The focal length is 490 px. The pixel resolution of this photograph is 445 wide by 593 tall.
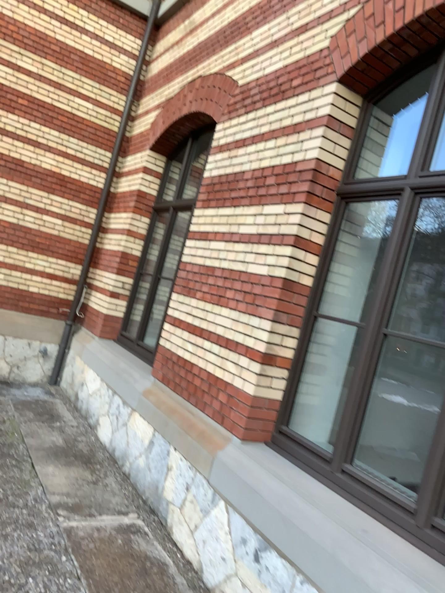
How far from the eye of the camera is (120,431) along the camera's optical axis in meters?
4.50

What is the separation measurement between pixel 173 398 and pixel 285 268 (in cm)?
147

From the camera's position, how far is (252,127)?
3.88 m

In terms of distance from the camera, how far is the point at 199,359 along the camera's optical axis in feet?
12.3

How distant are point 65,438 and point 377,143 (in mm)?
3691

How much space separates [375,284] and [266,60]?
226cm

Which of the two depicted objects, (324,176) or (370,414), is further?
(370,414)

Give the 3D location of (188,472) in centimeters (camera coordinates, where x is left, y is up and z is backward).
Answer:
(23, -125, -337)

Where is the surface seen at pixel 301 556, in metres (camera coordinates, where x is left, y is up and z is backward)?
(-0.37, -1.25, -2.32)

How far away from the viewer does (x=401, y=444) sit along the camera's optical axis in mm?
4793

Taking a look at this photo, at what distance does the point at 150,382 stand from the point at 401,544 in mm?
2725

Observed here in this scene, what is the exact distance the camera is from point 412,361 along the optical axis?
476cm

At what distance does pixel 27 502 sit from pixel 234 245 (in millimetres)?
2285

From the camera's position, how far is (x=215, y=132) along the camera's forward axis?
446 cm

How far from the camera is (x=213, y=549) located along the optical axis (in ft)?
9.44

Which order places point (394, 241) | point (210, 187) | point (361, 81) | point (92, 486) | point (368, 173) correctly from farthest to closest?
1. point (210, 187)
2. point (92, 486)
3. point (368, 173)
4. point (361, 81)
5. point (394, 241)

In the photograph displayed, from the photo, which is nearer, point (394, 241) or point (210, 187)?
point (394, 241)

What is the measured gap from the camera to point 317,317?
3.31 metres

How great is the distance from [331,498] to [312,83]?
259 cm

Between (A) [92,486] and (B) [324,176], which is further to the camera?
(A) [92,486]

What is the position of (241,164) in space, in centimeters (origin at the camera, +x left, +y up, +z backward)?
(-15, 99, -388)

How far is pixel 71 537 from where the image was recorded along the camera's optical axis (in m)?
3.04

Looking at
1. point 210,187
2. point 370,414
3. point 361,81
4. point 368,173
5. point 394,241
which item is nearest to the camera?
point 394,241
